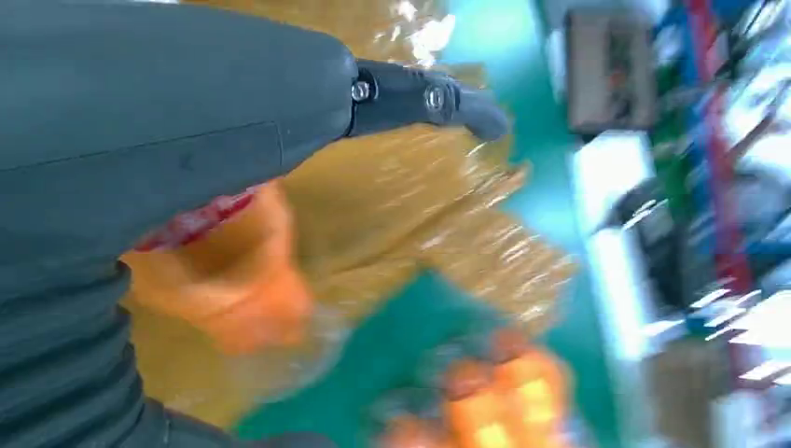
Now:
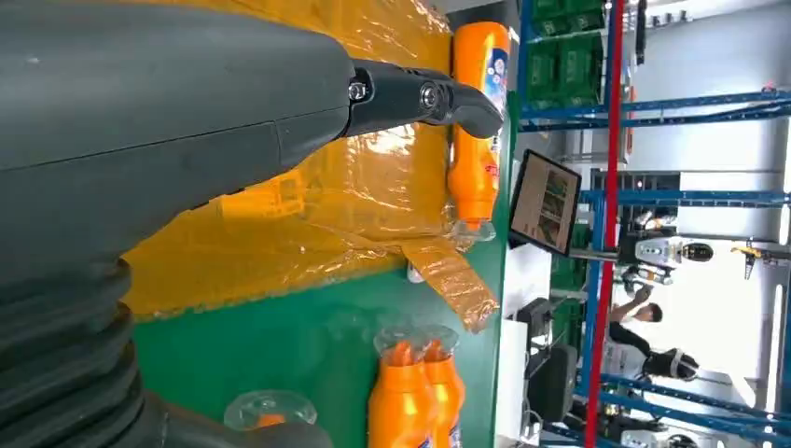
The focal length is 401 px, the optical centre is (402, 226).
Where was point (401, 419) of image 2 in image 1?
out of view
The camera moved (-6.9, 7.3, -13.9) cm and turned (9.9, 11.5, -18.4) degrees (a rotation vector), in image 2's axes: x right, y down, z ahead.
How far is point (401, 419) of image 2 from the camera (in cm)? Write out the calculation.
In image 1: out of view, so can't triangulate
Depth ~ 42.2 cm
